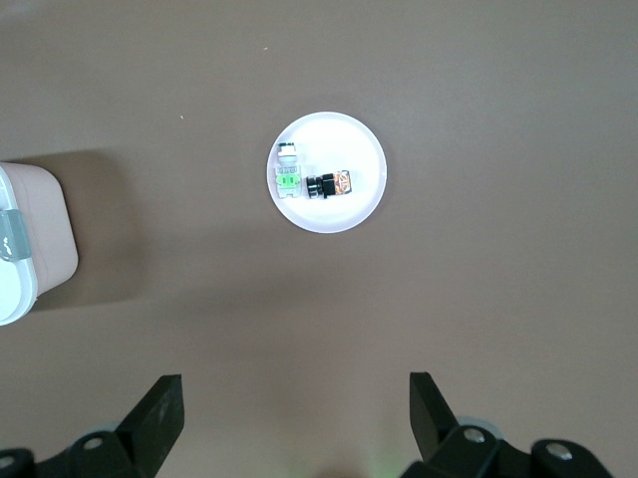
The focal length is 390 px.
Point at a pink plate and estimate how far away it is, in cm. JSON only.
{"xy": [339, 137], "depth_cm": 59.5}
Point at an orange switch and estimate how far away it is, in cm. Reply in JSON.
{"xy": [329, 185], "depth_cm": 59.3}
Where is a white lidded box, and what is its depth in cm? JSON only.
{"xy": [25, 249], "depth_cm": 49.5}
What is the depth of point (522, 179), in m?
0.600
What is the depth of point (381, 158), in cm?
59.2
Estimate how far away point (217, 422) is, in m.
0.697
